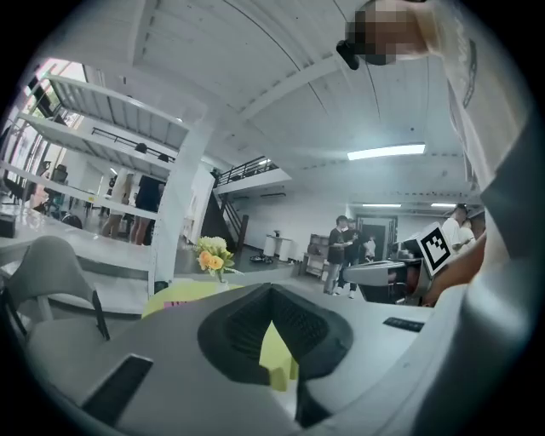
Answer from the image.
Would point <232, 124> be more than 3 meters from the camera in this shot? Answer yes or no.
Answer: No.
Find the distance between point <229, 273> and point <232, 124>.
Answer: About 2.50 meters.
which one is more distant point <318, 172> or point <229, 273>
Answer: Point <318, 172>.
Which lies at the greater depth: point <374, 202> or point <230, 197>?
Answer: Point <230, 197>.
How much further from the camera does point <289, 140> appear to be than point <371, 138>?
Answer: About 0.64 meters.
